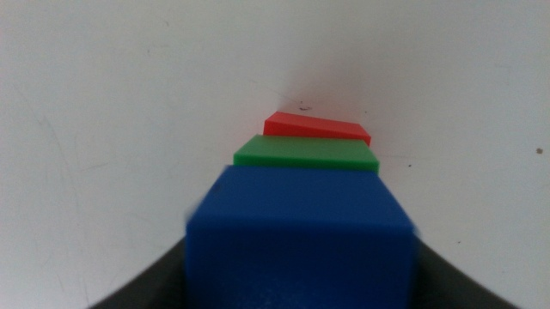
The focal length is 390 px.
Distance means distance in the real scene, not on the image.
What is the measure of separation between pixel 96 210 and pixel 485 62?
0.24 meters

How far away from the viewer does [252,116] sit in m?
0.23

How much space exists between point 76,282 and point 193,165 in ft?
0.38

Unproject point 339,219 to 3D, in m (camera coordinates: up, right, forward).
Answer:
(-0.014, 0.015, 0.085)

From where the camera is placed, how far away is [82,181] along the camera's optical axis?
0.802 feet

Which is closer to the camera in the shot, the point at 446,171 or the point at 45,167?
the point at 446,171

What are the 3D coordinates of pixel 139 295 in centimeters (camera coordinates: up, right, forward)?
(-2.9, -2.7, 8.0)

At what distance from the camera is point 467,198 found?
22.1 cm

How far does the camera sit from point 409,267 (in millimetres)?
92

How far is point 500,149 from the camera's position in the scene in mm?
214

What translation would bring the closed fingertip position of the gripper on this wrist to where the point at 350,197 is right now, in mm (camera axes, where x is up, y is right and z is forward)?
(21, 14, -18)

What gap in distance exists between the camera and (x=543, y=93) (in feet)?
0.68

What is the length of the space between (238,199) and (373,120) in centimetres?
14.5

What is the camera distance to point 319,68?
0.715 feet

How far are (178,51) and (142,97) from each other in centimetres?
3.5

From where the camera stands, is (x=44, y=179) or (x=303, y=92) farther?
(x=44, y=179)

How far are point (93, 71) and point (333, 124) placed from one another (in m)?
0.14

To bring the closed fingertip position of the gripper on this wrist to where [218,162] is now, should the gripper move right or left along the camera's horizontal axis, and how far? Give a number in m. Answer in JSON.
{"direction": "left", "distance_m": 0.038}

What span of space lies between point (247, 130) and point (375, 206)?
0.14 meters

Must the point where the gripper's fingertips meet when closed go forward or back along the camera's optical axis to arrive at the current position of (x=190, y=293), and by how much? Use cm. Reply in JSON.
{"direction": "back", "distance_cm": 2.6}

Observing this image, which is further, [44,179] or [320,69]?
[44,179]

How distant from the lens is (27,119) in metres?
0.24

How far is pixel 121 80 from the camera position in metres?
0.23

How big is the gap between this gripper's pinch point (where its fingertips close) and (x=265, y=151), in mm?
38

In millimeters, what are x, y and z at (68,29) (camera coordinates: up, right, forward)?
(75, -118, 229)
